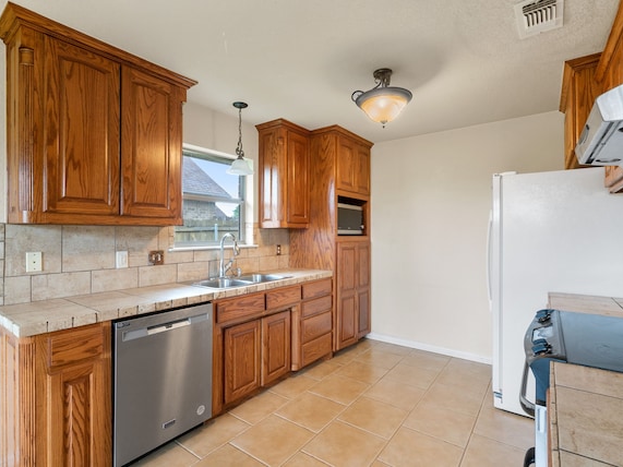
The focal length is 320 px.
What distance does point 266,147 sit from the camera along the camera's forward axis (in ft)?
11.0

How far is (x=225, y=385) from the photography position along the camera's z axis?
7.46ft

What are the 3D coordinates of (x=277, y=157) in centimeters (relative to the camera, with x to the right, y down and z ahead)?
(-34, -77, 327)

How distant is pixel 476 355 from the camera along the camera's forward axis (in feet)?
10.8

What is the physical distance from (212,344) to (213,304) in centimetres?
26

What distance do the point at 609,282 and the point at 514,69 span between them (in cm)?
152

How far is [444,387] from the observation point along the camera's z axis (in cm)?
273

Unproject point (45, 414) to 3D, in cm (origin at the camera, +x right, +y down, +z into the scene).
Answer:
(-121, 82, 147)

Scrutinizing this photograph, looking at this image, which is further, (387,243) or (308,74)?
(387,243)

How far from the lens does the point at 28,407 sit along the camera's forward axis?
1429mm

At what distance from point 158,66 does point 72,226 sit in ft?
3.85

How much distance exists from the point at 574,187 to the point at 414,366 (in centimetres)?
206

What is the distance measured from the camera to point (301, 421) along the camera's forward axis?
7.35 ft

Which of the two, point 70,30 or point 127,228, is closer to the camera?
point 70,30

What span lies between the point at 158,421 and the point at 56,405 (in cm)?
55

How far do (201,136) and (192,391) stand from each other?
2015mm

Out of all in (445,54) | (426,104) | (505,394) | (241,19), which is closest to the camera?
(241,19)

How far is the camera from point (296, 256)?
3677 millimetres

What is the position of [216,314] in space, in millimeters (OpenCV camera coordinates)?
(-644, 552, 2189)

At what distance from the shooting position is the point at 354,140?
3.69m

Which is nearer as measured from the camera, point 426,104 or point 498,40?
point 498,40

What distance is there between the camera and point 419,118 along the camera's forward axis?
10.1 feet

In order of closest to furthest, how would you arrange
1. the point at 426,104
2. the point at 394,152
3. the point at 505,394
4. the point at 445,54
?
the point at 445,54, the point at 505,394, the point at 426,104, the point at 394,152
